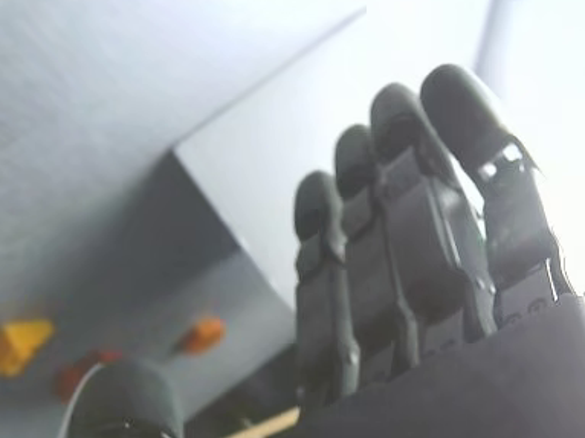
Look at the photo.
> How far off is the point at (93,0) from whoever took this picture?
It's roughly 217 mm from the lens.
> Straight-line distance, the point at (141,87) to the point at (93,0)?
51 mm
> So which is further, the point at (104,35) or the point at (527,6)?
I think the point at (527,6).
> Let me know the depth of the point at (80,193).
294 mm, roughly.
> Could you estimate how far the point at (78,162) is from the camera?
Around 277 mm.
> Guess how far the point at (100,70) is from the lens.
I'd say 243 mm.
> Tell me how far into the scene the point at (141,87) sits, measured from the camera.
Its depth is about 263 mm.
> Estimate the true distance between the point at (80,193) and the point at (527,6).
roughly 331 mm
